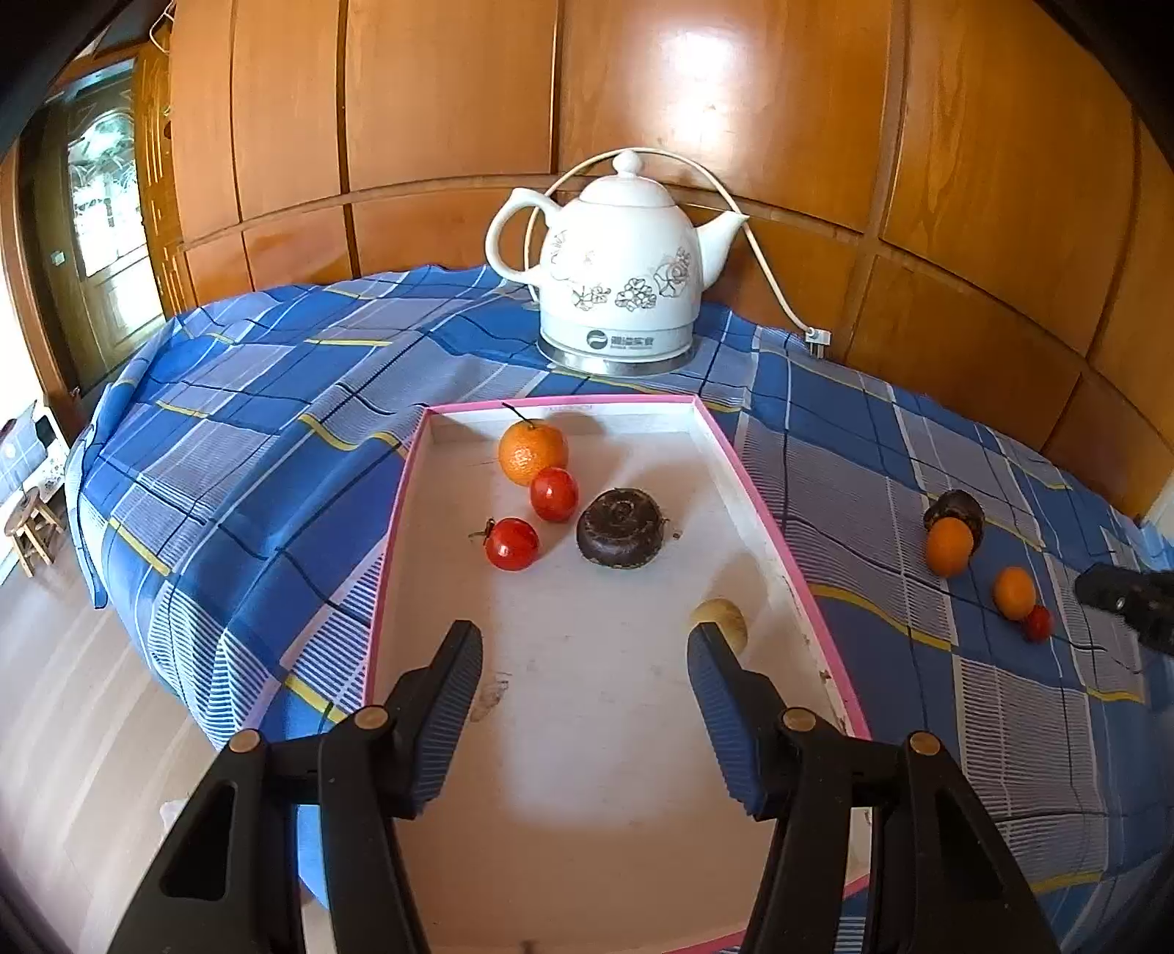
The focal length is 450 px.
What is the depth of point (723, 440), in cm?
26.5
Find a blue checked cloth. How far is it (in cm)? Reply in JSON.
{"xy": [299, 461], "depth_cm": 27.1}
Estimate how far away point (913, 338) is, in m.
0.413
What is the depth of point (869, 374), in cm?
46.9
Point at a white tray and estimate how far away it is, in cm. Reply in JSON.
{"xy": [585, 823], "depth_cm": 13.9}
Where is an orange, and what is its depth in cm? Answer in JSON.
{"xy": [952, 541], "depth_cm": 21.9}
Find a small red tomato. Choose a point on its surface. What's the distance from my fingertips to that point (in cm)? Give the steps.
Where the fingertips would meet: pixel (582, 628), depth ≈ 13.1 cm
Small red tomato: pixel (552, 488), depth ≈ 23.3 cm
Ahead = object depth − fingertip depth = 23.3 − 13.1 = 10.2 cm
Right of the fingertips ≈ -1.6 cm
Down from the fingertips ≈ -4.7 cm
Total distance = √(ahead² + right² + down²) = √(10.2² + (-1.6)² + (-4.7)²) = 11.3 cm
